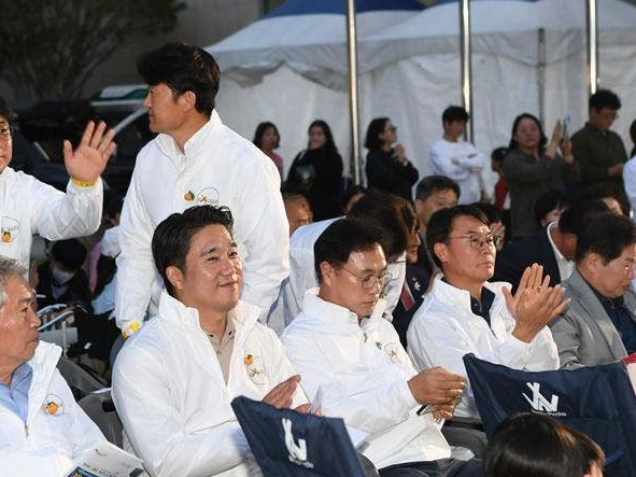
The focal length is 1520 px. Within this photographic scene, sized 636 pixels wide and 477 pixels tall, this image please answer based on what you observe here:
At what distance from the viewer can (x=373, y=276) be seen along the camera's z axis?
18.0 feet

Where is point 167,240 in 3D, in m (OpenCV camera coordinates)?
(-0.51, 0.01, 5.17)

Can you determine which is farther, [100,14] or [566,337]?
[100,14]

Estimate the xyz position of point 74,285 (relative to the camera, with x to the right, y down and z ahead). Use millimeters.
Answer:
(-1766, 346, 11006)

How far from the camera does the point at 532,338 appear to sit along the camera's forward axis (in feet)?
18.4

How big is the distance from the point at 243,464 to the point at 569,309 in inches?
78.2

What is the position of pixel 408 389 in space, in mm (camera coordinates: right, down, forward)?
(304, 509, 5220)

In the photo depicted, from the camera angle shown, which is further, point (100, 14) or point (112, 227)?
point (100, 14)

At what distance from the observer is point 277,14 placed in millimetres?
19782

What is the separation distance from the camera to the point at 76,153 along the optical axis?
19.2ft

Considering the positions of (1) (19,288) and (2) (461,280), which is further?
(2) (461,280)

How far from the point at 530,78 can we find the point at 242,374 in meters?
13.4

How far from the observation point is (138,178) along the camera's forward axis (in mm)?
6081

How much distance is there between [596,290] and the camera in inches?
264

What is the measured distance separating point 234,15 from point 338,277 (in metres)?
27.7

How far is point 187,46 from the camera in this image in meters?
5.89

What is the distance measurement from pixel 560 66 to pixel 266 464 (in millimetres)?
14142

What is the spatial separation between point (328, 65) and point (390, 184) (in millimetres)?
6258

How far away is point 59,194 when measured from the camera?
6131 mm

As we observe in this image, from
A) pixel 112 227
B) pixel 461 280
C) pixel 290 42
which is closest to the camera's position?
pixel 461 280

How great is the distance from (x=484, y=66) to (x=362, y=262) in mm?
13459

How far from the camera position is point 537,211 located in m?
9.34

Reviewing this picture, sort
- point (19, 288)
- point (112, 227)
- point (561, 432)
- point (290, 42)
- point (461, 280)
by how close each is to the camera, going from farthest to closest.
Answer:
point (290, 42)
point (112, 227)
point (461, 280)
point (19, 288)
point (561, 432)
